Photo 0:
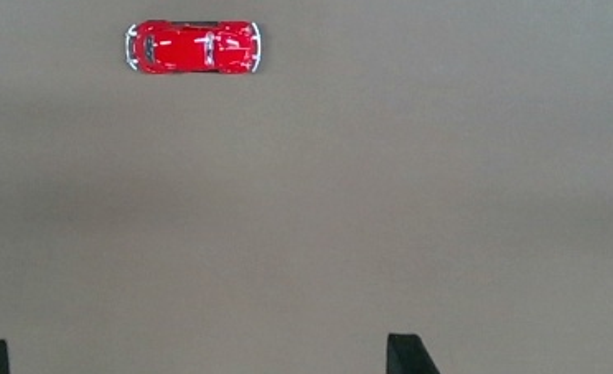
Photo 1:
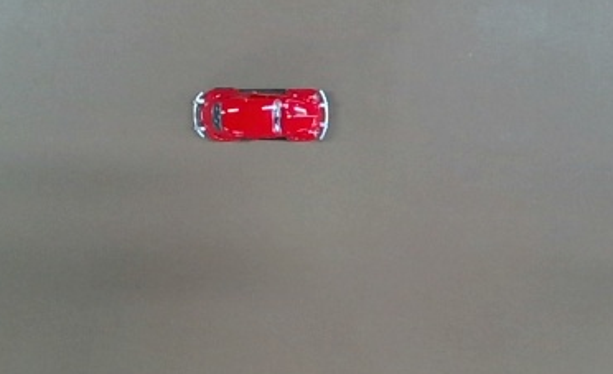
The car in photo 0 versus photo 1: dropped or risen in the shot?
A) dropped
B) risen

B

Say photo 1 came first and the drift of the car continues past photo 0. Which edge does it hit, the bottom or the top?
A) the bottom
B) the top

B

